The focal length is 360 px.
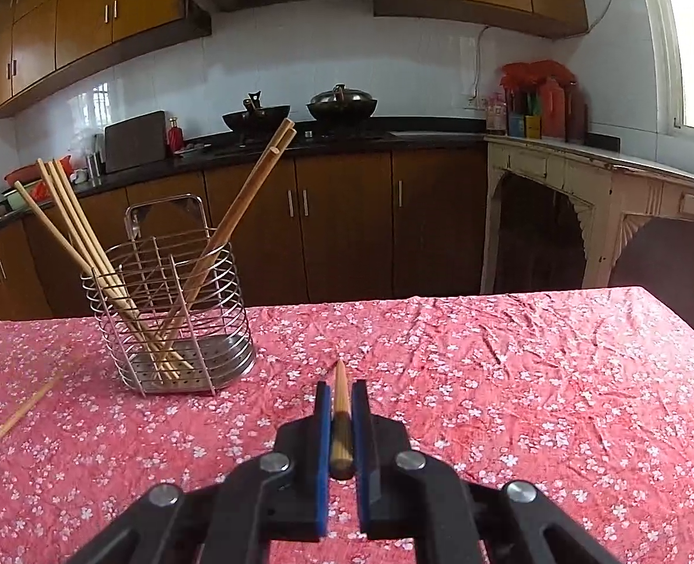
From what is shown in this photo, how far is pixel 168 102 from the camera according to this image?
64.86 inches

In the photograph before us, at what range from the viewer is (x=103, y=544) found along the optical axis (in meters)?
0.043

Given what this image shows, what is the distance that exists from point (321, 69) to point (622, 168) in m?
1.554

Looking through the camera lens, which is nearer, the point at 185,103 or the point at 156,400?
the point at 156,400

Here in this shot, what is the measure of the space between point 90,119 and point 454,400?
240.4 centimetres

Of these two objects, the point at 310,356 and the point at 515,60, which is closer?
the point at 310,356

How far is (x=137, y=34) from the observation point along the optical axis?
1.174 metres

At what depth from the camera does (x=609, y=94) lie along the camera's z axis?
124.9cm

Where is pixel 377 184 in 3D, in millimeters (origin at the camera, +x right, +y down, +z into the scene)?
(118, -383, 1373)

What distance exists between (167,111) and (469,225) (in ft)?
5.571

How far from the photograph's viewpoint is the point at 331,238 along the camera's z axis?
1463 millimetres

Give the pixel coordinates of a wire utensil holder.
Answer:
(174, 321)

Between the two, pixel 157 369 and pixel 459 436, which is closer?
pixel 459 436

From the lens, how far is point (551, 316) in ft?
1.280

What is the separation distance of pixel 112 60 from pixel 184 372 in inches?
82.41

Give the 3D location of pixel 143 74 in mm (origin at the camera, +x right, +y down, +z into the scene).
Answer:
(-1148, -1214, 1559)

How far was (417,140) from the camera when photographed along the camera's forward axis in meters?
1.328

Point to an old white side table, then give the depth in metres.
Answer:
(605, 199), 0.625 metres

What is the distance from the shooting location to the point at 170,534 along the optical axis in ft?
0.169
